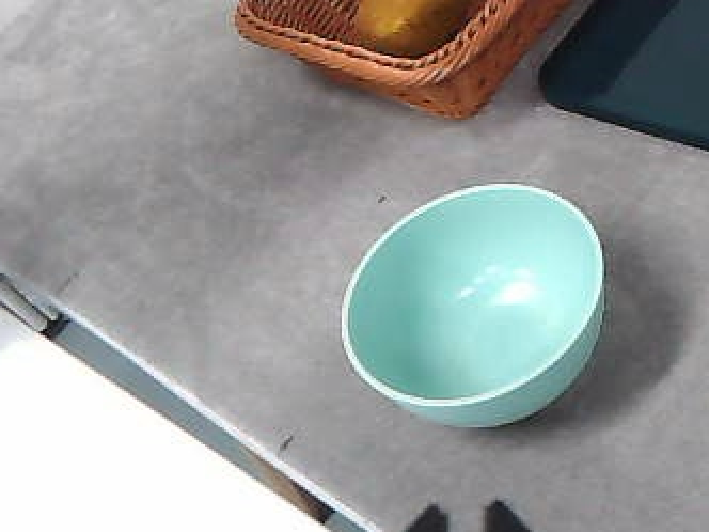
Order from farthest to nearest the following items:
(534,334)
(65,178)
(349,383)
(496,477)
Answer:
(65,178) → (349,383) → (534,334) → (496,477)

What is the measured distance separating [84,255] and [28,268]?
0.137ft

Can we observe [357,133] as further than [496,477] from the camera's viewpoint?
Yes

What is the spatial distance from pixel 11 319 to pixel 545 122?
1.137 ft

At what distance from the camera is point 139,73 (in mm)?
746

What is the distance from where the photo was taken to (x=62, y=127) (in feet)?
2.435

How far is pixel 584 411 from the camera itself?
41.6 centimetres

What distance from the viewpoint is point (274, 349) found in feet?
1.695

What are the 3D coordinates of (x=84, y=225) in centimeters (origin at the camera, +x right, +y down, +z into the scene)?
(-17.4, -2.6, 65.2)

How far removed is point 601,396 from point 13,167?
19.25 inches

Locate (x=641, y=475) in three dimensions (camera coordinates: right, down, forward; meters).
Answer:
(0.118, 0.086, 0.385)

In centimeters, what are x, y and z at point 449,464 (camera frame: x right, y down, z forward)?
(4.2, 8.9, 42.8)

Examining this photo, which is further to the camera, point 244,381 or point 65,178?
point 65,178

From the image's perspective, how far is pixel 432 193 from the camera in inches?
21.30

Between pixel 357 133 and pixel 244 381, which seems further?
pixel 357 133

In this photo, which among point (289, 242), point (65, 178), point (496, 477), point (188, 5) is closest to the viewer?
point (496, 477)

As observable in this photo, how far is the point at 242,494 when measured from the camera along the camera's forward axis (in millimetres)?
466

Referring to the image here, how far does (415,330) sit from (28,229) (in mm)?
337

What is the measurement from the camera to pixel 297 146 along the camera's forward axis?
2.021 ft

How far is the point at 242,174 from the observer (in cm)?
62.1

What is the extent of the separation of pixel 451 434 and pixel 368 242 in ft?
0.462

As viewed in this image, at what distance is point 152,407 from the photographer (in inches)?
20.95

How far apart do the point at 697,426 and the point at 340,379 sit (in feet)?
0.588
